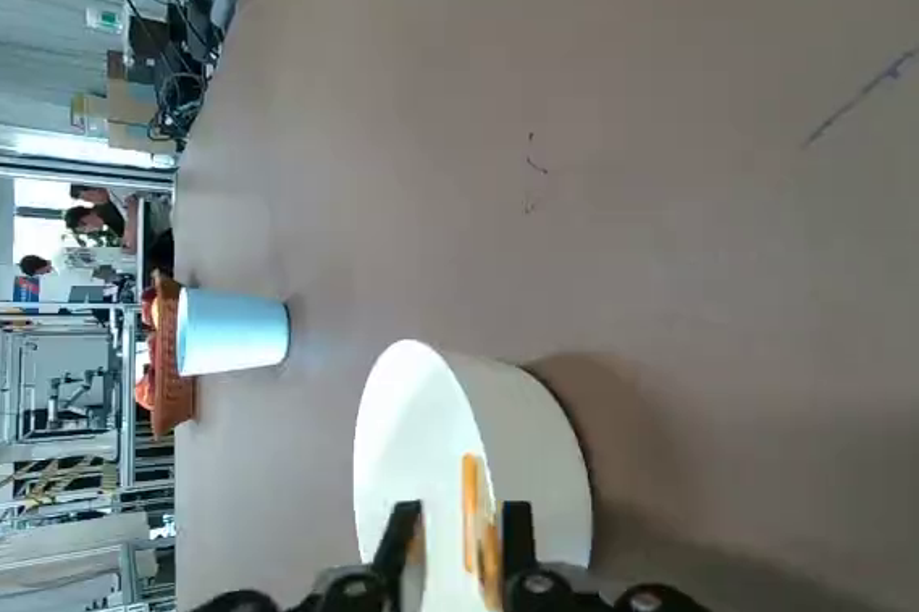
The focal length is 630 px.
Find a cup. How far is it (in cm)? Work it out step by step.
Position in the image: (230, 331)
Endpoints: (233, 294), (233, 370)
Span in the image = 370 − 294 = 76 px
Real span ≈ 6.5 cm
Depth = focal length × real span ÷ span in the image = 630 × 6.5 ÷ 76 = 53.9 cm
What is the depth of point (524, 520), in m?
0.136
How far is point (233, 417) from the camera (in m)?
0.799
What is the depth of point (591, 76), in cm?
21.3
